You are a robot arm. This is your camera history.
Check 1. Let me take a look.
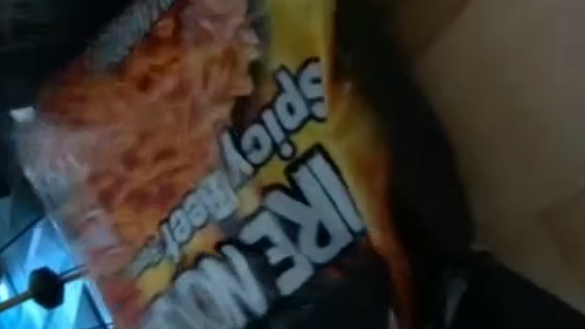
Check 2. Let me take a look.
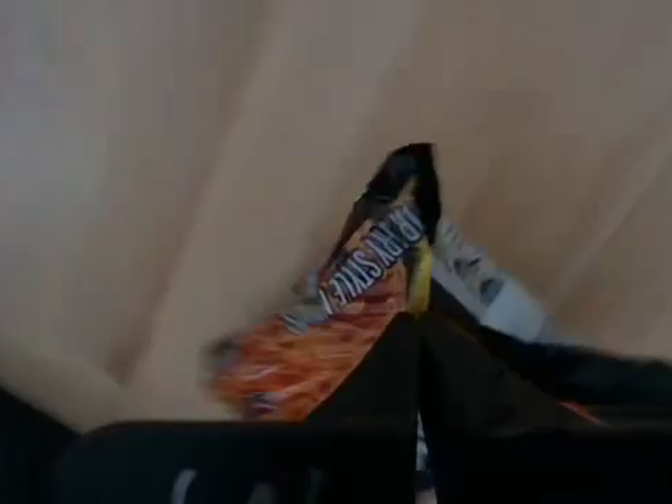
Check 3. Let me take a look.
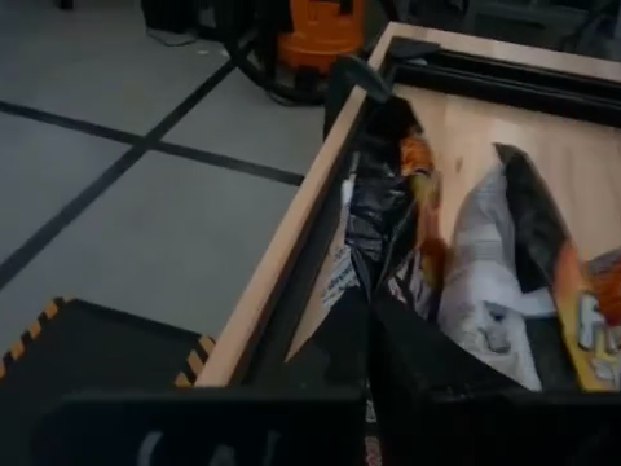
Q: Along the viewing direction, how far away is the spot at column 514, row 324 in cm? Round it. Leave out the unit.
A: 12
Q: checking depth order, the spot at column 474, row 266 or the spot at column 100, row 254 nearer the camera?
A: spot at column 474, row 266
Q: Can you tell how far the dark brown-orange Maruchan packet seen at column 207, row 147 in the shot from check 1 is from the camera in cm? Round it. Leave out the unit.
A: 12
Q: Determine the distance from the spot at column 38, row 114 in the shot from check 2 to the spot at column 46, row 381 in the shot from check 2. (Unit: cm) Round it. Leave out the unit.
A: 14
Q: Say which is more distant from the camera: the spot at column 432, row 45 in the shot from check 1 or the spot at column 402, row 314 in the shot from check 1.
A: spot at column 432, row 45 in the shot from check 1
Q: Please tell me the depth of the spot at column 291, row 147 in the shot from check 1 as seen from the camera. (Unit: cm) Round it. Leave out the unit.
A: 11
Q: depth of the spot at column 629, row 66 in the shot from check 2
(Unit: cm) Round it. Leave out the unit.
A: 14
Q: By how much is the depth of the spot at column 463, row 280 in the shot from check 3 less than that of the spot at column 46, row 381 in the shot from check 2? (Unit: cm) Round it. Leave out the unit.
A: 12
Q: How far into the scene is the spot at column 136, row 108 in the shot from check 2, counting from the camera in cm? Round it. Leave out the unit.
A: 19
